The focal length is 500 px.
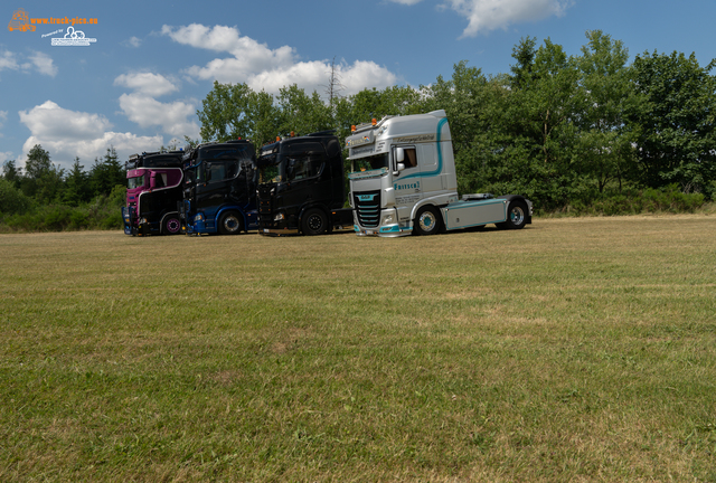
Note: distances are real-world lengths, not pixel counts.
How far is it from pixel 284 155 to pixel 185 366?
48.1 ft

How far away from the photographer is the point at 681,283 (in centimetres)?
627

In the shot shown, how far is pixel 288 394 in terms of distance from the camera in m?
3.03

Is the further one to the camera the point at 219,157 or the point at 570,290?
the point at 219,157

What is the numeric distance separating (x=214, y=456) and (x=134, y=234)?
74.7ft

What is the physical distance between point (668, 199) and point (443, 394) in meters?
27.9

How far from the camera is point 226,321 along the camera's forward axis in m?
4.88

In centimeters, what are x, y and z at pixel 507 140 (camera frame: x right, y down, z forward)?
(956, -648, 3200)

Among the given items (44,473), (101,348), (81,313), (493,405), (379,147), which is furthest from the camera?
(379,147)

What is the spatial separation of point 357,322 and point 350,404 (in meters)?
1.85

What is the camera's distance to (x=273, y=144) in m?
18.0

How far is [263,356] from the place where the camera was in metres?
3.77

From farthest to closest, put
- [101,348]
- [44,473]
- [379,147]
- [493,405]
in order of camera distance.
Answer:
[379,147] > [101,348] > [493,405] > [44,473]

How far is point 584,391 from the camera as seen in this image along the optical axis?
9.77 ft

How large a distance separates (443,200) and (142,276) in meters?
10.5

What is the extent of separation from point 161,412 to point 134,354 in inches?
50.0

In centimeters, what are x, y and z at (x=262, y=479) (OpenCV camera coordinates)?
(-42, 104, 219)

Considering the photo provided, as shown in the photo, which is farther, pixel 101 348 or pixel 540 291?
pixel 540 291

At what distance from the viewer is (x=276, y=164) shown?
17797mm

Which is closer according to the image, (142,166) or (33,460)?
(33,460)

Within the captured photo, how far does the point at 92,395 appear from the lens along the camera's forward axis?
3111 mm

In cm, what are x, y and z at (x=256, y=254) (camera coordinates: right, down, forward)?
(-235, 30, 1161)

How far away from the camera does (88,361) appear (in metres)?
3.78
